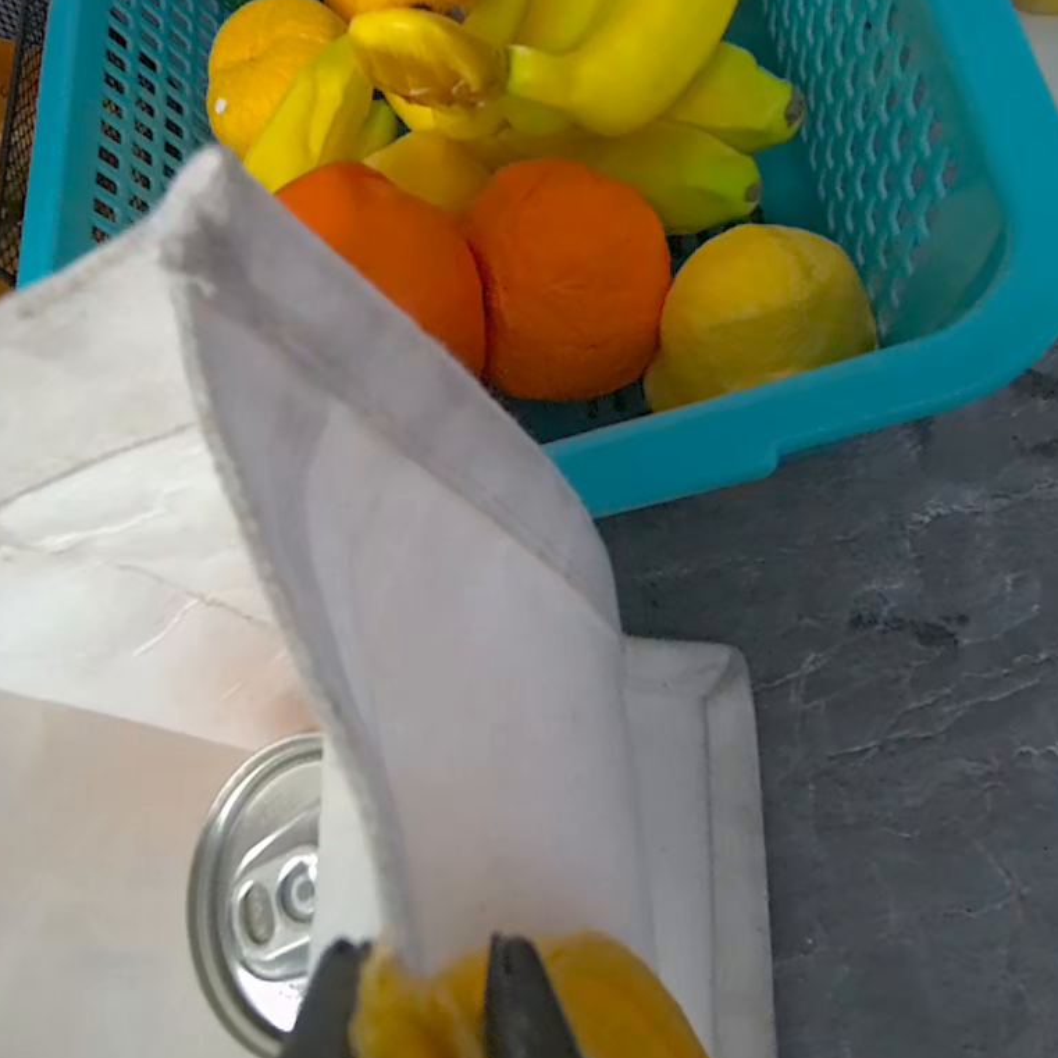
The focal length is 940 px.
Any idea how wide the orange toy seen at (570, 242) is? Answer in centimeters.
Approximately 5.3 cm.
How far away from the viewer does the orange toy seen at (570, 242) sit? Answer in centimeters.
Approximately 25.6 cm.
